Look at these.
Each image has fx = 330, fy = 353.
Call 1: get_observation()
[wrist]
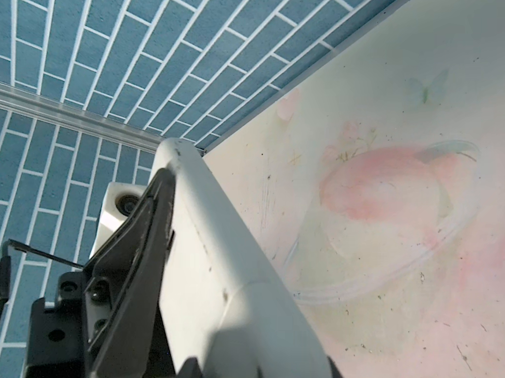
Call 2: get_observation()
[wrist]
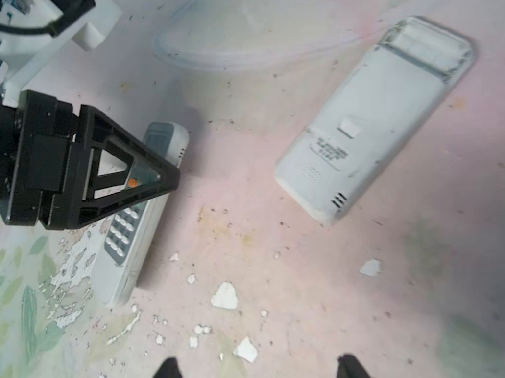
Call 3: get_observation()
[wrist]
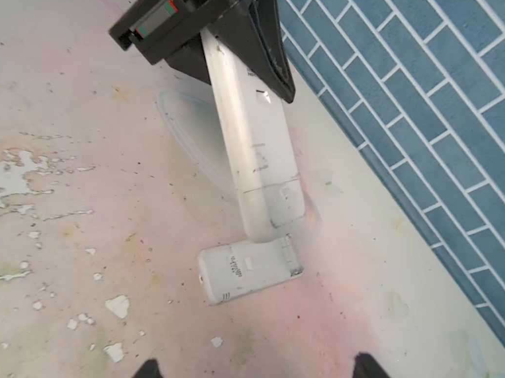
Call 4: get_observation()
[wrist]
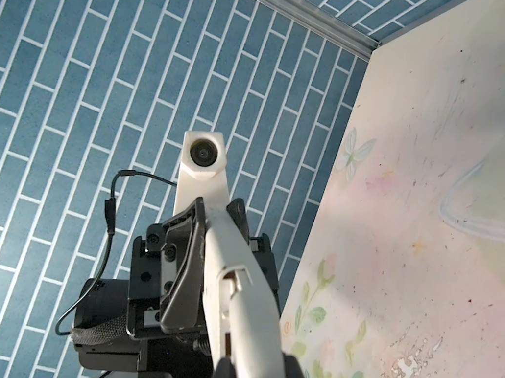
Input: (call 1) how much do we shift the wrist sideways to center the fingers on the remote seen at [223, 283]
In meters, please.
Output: Estimate: 0.007 metres left.
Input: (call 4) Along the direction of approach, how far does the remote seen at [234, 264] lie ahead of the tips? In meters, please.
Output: Roughly 0.031 metres.
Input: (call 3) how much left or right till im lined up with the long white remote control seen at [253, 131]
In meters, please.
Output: For the long white remote control seen at [253, 131]: 0.002 metres right.
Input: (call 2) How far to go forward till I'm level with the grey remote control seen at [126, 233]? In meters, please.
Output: 0.143 metres forward.
